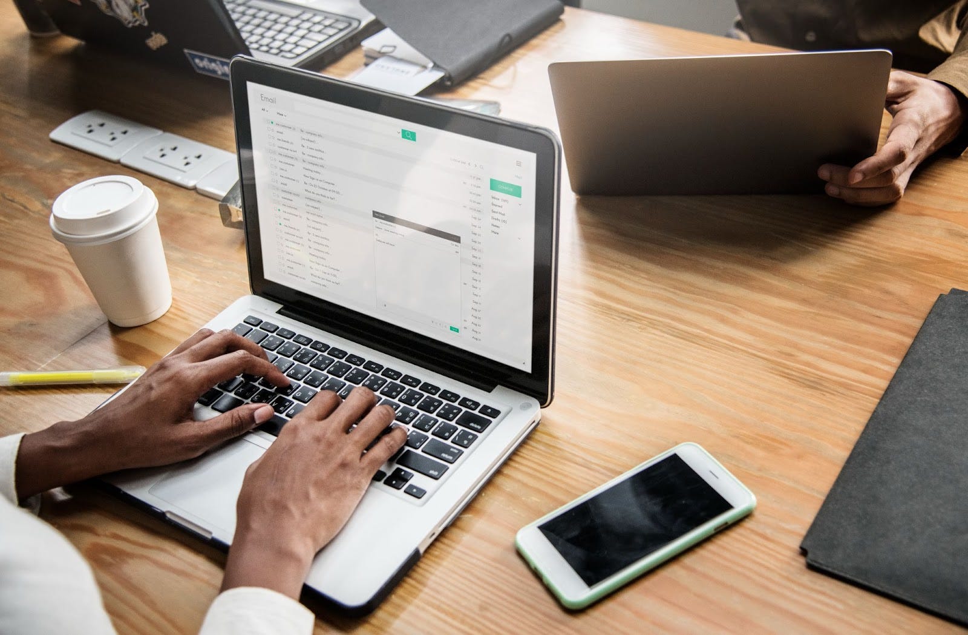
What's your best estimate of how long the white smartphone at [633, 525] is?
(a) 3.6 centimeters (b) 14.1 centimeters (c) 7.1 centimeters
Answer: (b)
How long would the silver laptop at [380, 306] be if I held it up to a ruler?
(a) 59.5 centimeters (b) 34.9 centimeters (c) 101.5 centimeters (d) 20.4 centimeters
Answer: (b)
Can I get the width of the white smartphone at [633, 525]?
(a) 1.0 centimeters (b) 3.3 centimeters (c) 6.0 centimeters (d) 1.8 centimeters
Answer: (c)
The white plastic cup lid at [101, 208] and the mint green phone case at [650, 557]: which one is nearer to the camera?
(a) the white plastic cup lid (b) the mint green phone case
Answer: (b)
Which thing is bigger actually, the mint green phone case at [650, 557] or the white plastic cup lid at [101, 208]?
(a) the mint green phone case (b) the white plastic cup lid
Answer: (a)
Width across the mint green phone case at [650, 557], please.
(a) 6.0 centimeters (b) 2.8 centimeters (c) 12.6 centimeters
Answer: (a)
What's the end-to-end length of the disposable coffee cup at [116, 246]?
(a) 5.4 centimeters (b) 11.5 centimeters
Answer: (b)
